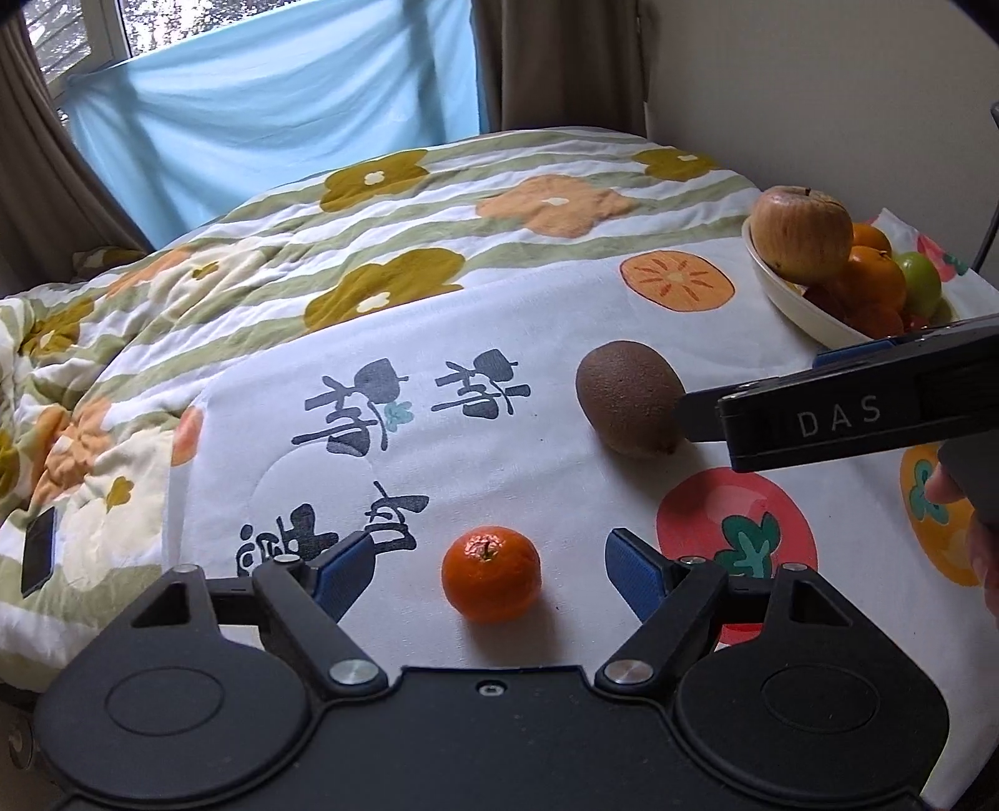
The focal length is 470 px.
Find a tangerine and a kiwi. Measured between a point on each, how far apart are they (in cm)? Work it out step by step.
Tangerine: at (491, 570), depth ~ 15.4 cm
Kiwi: at (629, 390), depth ~ 19.5 cm
Difference in the image plane ~ 8.8 cm
Depth difference = 19.5 - 15.4 = 4.1 cm
Distance = sqrt(difference in the image plane**2 + depth difference**2) = sqrt(8.8**2 + 4.1**2) = 9.7 cm
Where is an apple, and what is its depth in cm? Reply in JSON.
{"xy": [799, 229], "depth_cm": 20.8}
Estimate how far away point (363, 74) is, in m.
1.061
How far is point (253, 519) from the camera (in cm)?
20.7
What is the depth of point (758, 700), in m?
0.050
